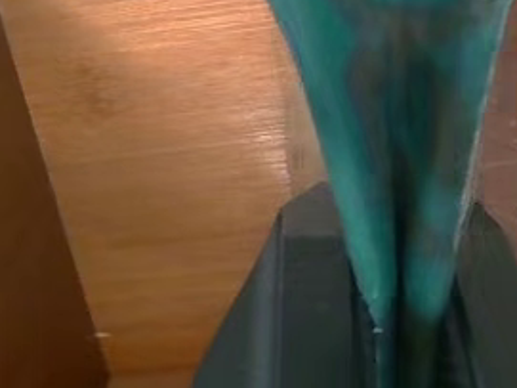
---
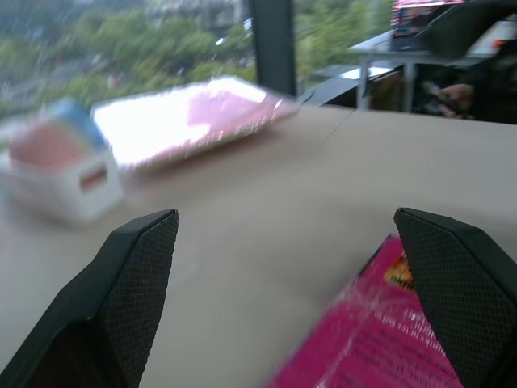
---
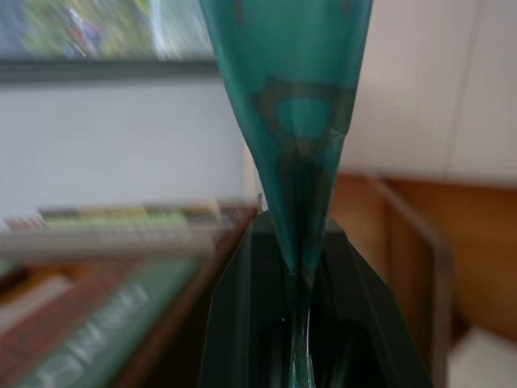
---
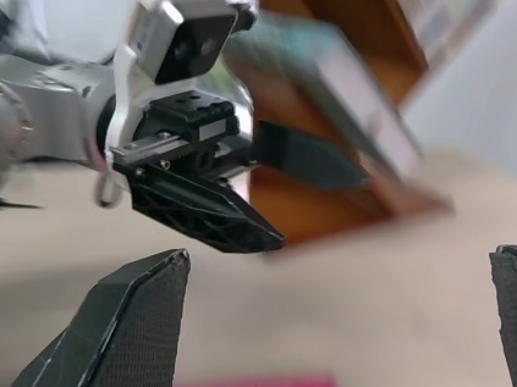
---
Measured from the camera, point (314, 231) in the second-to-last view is 6.7 cm away.
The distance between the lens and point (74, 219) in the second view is 33.9 cm.
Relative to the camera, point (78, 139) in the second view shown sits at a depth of 33.1 cm.
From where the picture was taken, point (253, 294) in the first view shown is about 6.9 cm away.
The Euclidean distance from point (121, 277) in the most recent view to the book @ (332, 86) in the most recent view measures 33.4 cm.
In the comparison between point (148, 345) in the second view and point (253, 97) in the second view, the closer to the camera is point (148, 345) in the second view.
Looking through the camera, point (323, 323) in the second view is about 20.4 cm away.
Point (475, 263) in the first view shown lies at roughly 7.0 cm from the camera.
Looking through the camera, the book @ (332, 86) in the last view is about 38.9 cm away.
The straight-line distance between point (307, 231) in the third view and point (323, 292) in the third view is 1.3 cm.
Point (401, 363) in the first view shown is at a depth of 7.0 cm.
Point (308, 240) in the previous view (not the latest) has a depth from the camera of 6.7 cm.
